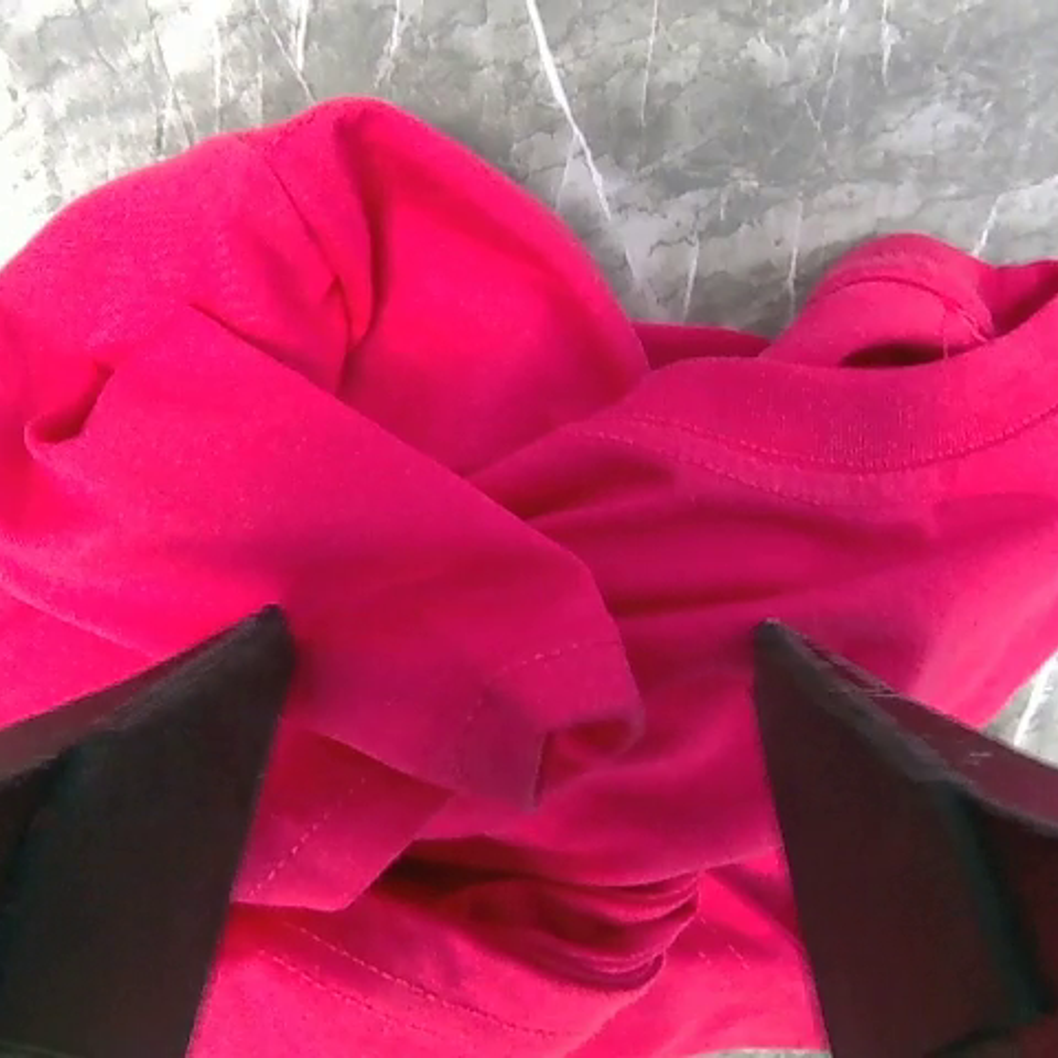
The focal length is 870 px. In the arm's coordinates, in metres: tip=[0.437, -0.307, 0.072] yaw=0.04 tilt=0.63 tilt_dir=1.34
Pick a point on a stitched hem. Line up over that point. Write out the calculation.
Stitched hem: pixel (589, 684)
Going straight down, the gripper lands at: (518, 637)
Gap right in the image ≈ 0.011 m
Gap up in the image ≈ -0.004 m
Image right, in the arm's axes = (cos(yaw), sin(yaw)) = (cos(0.04), sin(0.04)) = (0.999, 0.040)
Image up, in the arm's axes = (-sin(yaw), cos(yaw)) = (-0.040, 0.999)
Move = gap right × image right + gap up × image up = 0.011 × (0.999, 0.040) + (-0.004) × (-0.040, 0.999) = (0.011, -0.004) m
Target = tip + move = (0.437, -0.307) + (0.011, -0.004) = (0.448, -0.311) m
Distance to move = √(0.011² + (-0.004)²) = 0.012 m
Lined up before moving (within 0.02 m)? 0.012 < 0.02, so yes
